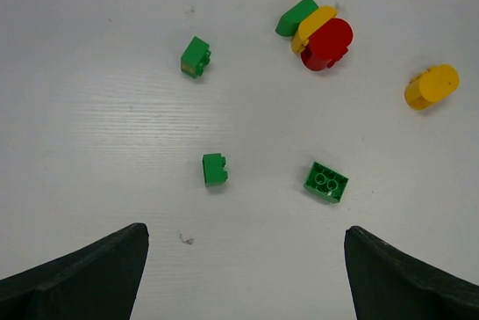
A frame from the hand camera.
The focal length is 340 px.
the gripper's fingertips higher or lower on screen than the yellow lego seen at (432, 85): lower
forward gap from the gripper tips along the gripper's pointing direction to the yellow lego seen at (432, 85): 11.5 inches
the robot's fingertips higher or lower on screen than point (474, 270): higher
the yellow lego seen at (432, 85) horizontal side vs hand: right
